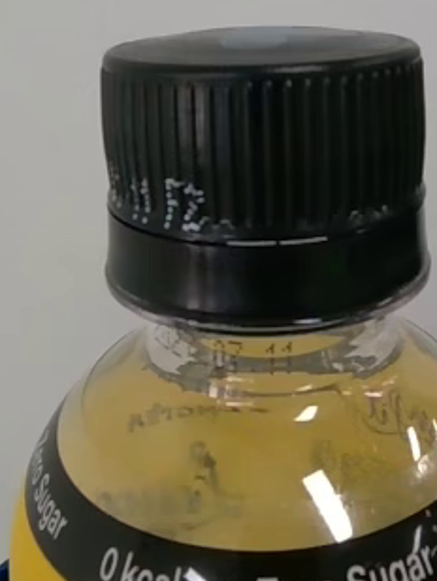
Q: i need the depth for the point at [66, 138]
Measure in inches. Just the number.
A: 11
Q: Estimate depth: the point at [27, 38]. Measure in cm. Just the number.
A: 27
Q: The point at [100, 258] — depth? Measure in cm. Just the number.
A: 31
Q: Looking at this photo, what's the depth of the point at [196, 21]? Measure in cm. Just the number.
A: 29
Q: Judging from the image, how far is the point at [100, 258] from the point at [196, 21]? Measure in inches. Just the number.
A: 4
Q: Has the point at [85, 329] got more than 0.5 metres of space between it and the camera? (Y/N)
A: N
